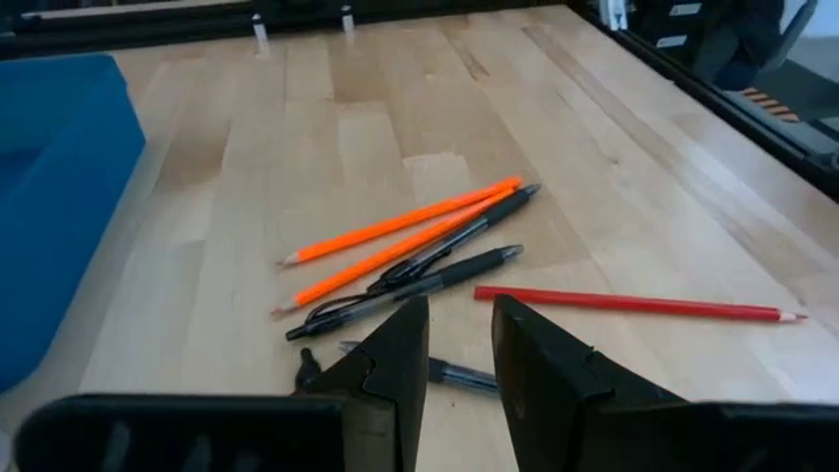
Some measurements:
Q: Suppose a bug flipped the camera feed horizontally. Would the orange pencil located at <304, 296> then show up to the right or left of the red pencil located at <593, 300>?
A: right
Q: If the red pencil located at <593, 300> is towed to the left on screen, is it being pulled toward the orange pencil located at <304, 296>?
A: yes
